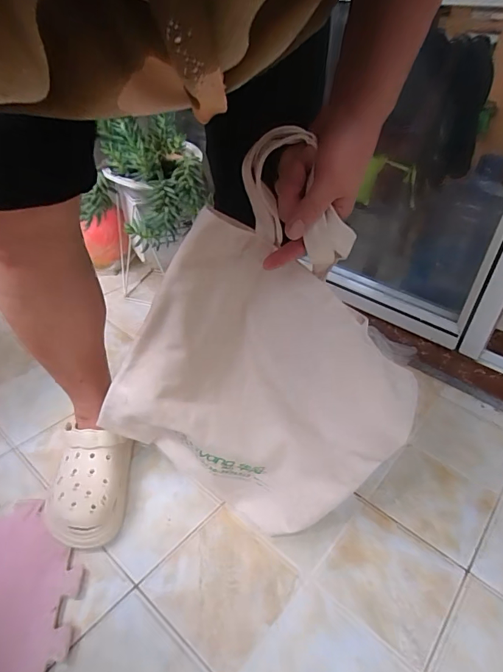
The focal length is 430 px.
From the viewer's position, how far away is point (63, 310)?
45.5cm

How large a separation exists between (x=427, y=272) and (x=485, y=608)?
659 millimetres

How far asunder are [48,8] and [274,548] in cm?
55.7

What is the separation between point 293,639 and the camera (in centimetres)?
46.8

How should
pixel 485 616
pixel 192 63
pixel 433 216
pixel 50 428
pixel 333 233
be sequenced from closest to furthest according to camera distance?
pixel 192 63 < pixel 333 233 < pixel 485 616 < pixel 50 428 < pixel 433 216

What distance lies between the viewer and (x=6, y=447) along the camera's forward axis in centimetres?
63.8

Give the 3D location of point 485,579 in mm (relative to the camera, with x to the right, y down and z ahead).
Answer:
(290, 300, 530)

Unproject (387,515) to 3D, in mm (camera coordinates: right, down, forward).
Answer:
(187, 246, 587)

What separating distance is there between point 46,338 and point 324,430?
12.27 inches

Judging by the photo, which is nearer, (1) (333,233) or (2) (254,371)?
(1) (333,233)

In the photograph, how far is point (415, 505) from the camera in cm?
59.3

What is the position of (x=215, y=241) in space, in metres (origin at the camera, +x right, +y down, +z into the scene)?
(-0.036, -0.094, 0.426)

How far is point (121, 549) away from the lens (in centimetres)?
53.1

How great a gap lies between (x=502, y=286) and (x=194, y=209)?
0.57 metres

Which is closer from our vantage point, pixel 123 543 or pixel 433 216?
pixel 123 543

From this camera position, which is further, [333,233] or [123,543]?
[123,543]

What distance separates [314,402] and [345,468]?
0.08 meters

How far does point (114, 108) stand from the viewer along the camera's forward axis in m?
0.24

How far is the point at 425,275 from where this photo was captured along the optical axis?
958mm

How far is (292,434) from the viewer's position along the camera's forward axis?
0.49 metres

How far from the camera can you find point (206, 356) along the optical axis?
0.47m

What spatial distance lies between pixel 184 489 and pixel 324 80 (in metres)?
0.53

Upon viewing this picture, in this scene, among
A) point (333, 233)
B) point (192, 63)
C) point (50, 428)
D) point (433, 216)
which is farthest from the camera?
point (433, 216)
